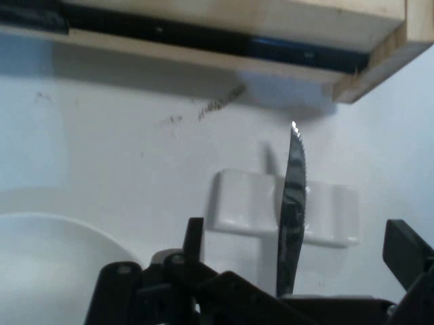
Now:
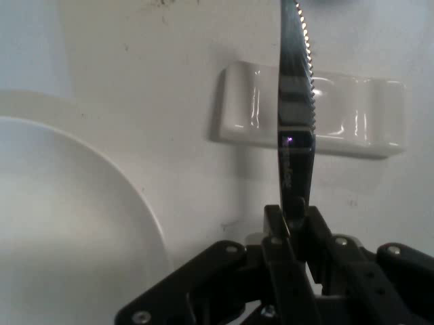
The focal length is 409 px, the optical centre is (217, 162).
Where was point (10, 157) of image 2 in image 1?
[45, 241]
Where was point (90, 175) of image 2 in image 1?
[110, 257]
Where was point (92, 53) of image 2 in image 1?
[116, 156]
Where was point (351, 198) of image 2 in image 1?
[319, 280]
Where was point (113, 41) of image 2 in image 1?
[133, 147]
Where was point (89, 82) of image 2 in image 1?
[111, 179]
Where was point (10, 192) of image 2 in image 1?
[42, 270]
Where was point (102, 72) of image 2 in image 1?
[123, 172]
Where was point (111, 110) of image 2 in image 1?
[128, 202]
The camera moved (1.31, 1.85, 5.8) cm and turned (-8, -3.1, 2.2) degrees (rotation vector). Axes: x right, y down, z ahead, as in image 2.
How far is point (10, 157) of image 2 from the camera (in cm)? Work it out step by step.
Match in image 1: (45, 241)
Lens distortion: small
With the camera's turn undone = (45, 241) rotated by (8, 3.1, -2.2) degrees = (75, 188)
Disparity in x = 75 − 10 = 65 px
Pixels from centre = 75 − 217 = -142 px
Depth = (focal length × move right − pixels from centre × move ahead) ÷ disparity = (409 × 1.31 − (-142) × 5.8) ÷ 65 = (535.79 − (-823.6)) ÷ 65 = 1359.39 ÷ 65 = 20.9 cm
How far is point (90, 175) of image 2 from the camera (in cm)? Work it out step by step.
Match in image 1: (110, 257)
Lens distortion: small
With the camera's turn undone = (110, 257) rotated by (8, 3.1, -2.2) degrees = (138, 201)
Disparity in x = 138 − 90 = 48 px
Pixels from centre = 138 − 217 = -79 px
Depth = (focal length × move right − pixels from centre × move ahead) ÷ disparity = (409 × 1.31 − (-79) × 5.8) ÷ 48 = (535.79 − (-458.2)) ÷ 48 = 993.99 ÷ 48 = 20.7 cm
